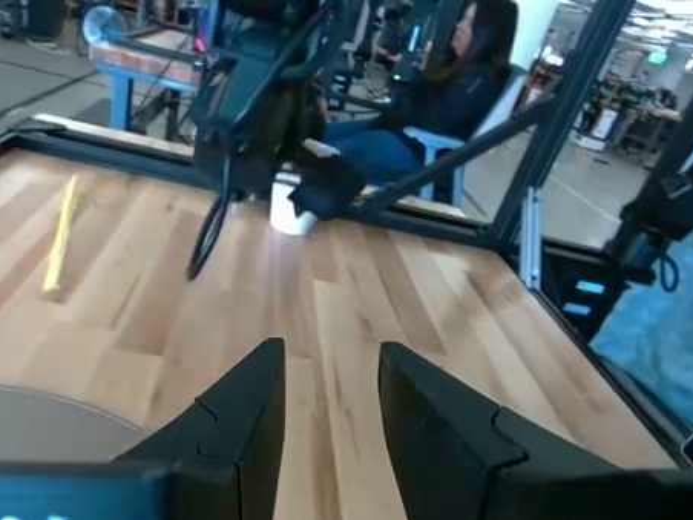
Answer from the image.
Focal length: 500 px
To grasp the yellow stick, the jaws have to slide left.
